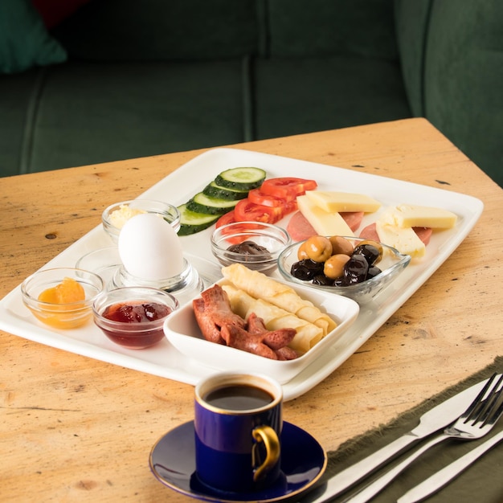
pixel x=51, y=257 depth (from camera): 1064 mm.
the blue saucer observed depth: 722 mm.
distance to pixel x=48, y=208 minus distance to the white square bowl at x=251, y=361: 342 mm.
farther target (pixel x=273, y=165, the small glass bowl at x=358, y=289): Pixel x=273, y=165.
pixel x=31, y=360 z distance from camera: 893 mm.
